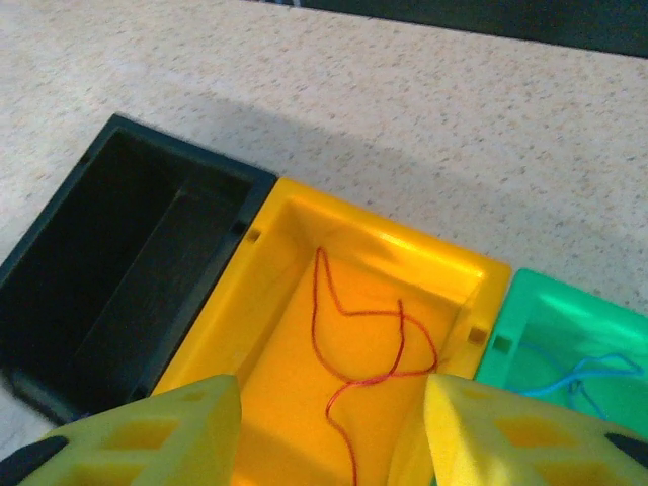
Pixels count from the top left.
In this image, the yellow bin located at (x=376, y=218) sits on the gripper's right.
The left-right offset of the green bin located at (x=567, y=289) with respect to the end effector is 100 mm to the right.
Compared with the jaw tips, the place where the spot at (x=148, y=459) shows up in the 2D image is lower.
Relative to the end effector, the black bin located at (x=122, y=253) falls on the left.
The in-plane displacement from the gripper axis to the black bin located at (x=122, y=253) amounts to 147 mm to the left and 56 mm down.
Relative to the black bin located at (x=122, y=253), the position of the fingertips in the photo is lower.
